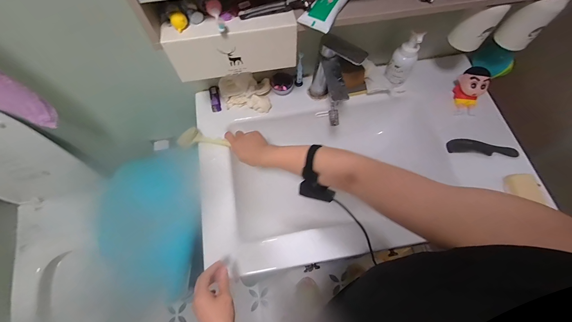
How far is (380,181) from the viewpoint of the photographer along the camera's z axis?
0.366 m

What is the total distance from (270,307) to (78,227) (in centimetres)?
91.1

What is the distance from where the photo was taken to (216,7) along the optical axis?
447 millimetres

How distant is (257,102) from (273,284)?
99.7 cm

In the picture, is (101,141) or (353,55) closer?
(353,55)

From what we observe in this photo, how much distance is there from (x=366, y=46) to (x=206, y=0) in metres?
0.484

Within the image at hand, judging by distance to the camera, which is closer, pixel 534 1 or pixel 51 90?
pixel 534 1

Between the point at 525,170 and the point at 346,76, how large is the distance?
0.483 m

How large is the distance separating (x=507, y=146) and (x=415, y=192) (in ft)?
1.735

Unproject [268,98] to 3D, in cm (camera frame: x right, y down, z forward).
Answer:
(-5.0, -17.7, 74.4)

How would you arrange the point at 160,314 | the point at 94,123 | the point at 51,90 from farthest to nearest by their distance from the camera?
1. the point at 160,314
2. the point at 94,123
3. the point at 51,90

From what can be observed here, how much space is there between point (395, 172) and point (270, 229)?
0.382 meters

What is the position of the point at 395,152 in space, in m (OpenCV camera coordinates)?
(0.305, -0.022, 0.737)

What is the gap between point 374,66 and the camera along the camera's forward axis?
2.282 feet

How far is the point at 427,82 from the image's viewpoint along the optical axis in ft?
2.443

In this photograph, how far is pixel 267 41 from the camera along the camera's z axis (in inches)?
18.93

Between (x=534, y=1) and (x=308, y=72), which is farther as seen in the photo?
(x=308, y=72)

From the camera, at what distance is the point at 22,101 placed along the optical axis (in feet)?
1.692

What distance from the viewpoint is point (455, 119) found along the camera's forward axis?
71.8cm

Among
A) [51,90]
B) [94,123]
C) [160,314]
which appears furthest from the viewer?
[160,314]

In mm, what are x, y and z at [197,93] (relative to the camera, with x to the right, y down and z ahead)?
(-247, -188, 741)

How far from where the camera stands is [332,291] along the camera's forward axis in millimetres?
1276

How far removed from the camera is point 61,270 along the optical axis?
40.72 inches
